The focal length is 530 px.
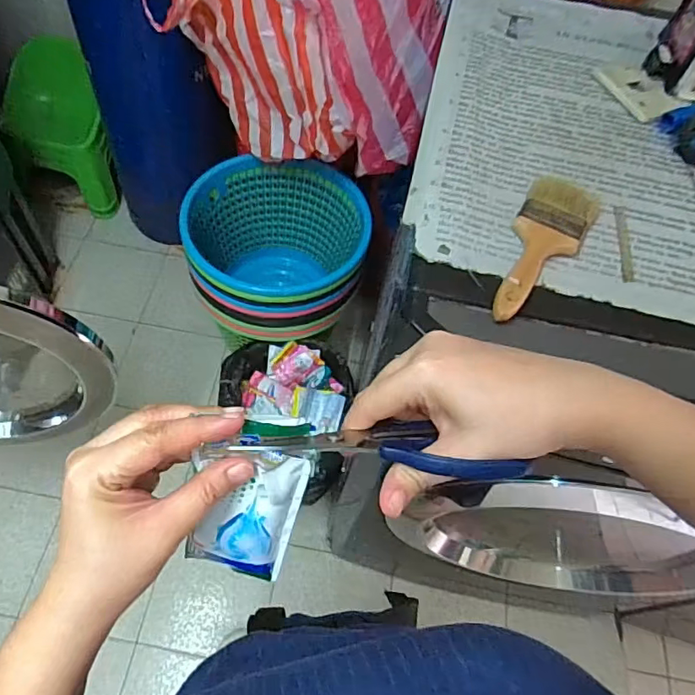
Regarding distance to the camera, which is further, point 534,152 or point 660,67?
point 660,67

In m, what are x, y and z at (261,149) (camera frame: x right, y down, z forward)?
(-0.211, -0.472, 1.296)

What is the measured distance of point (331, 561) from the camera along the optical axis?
1.377 m

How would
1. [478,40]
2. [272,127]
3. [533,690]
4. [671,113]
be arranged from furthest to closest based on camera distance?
[272,127]
[478,40]
[671,113]
[533,690]

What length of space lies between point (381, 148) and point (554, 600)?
45.89 inches

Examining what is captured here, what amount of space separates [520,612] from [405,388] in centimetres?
131.9

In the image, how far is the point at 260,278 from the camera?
1539 millimetres

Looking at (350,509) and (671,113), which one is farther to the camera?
(350,509)

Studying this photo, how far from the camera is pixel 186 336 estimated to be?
167.0cm

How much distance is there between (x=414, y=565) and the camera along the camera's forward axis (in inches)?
53.84

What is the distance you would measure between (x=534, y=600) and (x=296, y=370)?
849mm

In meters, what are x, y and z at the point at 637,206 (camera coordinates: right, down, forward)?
(0.335, -0.162, 0.660)

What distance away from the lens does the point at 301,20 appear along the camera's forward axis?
1.073 m

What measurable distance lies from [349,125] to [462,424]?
36.41 inches

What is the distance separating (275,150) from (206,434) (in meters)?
1.145

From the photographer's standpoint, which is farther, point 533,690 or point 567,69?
point 567,69

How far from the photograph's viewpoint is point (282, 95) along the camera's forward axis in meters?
1.207

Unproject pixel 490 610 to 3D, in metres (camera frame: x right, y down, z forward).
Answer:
(0.362, 0.677, 1.350)

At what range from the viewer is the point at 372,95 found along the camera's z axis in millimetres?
1007

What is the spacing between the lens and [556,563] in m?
0.967

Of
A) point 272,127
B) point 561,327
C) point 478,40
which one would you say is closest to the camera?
point 561,327

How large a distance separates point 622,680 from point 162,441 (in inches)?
62.11

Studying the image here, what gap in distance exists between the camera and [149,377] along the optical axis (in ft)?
5.331
